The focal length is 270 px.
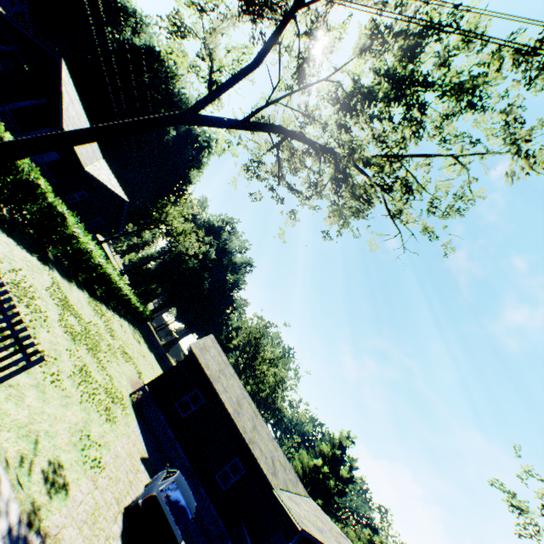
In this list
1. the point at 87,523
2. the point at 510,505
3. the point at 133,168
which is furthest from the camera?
the point at 133,168

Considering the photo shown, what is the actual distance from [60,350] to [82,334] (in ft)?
12.8

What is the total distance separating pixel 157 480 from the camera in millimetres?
9578

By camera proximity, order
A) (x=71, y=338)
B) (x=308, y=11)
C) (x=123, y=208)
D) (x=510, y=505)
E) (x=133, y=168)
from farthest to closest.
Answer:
(x=133, y=168) → (x=123, y=208) → (x=510, y=505) → (x=308, y=11) → (x=71, y=338)

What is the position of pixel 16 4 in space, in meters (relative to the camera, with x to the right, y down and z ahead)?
(-38.41, -40.20, 40.91)

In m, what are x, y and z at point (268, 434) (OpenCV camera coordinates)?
(-0.31, 13.10, 21.89)

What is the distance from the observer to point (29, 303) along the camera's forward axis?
10422 mm

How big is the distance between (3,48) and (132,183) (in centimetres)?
5289

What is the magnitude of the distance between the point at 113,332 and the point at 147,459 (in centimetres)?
1275

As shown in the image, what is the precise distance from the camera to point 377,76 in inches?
459

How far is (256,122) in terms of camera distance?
1248 cm

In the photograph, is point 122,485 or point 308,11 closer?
point 122,485

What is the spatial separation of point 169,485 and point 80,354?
7284 mm

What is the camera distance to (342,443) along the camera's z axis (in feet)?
183

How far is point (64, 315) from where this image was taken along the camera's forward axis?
13.4m

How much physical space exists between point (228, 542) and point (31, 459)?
14420mm

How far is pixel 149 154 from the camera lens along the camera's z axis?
185ft

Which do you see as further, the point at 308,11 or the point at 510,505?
the point at 510,505

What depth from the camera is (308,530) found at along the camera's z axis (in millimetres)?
12680

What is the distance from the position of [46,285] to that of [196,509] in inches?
639

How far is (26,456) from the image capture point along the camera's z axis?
5.99 meters

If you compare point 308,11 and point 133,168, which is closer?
point 308,11

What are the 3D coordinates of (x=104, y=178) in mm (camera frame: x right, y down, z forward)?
(-15639, -8715, 25469)
